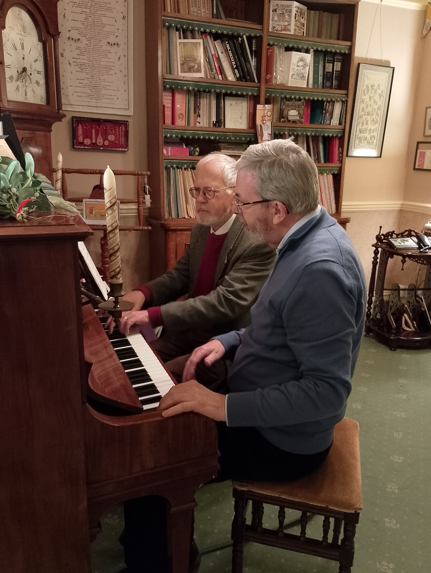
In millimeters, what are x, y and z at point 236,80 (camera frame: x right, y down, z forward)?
(139, -1338, 2807)

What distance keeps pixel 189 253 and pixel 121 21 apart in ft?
5.81

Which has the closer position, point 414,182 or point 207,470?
point 207,470

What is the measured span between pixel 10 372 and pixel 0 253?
20 centimetres

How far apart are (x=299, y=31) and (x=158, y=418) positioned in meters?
2.90

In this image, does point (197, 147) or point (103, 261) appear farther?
point (197, 147)

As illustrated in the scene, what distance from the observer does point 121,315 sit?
94 cm

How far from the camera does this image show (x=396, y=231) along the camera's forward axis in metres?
4.04

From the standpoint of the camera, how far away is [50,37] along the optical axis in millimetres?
1773

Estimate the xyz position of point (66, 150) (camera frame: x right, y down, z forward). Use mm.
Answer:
(-953, -870, 2752)

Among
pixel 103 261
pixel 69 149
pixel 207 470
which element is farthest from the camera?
pixel 69 149

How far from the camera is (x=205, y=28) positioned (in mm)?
2615

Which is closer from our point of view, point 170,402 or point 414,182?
point 170,402

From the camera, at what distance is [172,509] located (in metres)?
0.97

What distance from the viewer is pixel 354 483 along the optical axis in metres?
1.12

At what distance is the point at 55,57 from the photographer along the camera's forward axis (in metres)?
1.83

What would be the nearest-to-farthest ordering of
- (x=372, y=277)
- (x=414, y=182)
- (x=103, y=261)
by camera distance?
(x=103, y=261) → (x=372, y=277) → (x=414, y=182)

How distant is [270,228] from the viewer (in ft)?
3.83

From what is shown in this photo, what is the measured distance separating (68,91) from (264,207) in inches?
83.4

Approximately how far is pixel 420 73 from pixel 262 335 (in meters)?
3.59

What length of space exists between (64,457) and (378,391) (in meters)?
2.19

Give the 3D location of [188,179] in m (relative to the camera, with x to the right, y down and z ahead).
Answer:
(-0.18, -0.71, 2.85)

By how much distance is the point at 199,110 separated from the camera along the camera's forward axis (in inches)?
111
